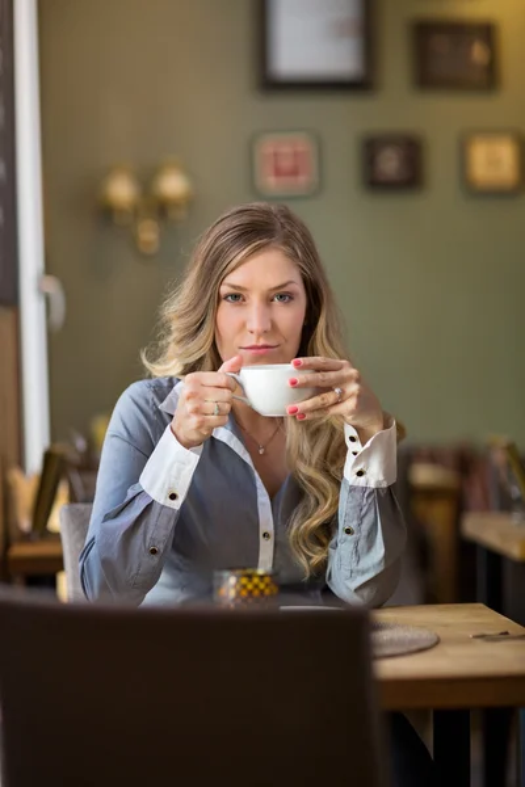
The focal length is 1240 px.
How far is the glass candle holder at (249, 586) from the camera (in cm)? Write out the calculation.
Opposite edges: (213, 588), (278, 588)
True span ≈ 8.2 cm
Span in the image = 278 - 213 = 65 px
Distance from the camera = focal length · true span / span in the image = 1240 · 8.2 / 65 = 156.4 cm
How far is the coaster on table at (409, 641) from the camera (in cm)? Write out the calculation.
Opposite edges: (370, 641), (439, 641)
True span ≈ 8.5 cm
Span in the image = 439 - 370 = 69 px
Distance from the camera = focal length · true span / span in the image = 1240 · 8.5 / 69 = 152.8 cm
